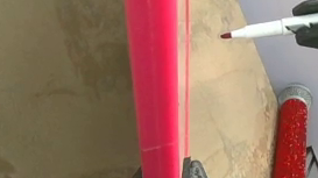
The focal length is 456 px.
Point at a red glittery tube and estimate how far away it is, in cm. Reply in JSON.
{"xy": [290, 151], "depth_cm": 58.2}
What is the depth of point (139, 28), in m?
0.063
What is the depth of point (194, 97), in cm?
45.2
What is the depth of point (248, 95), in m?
0.582
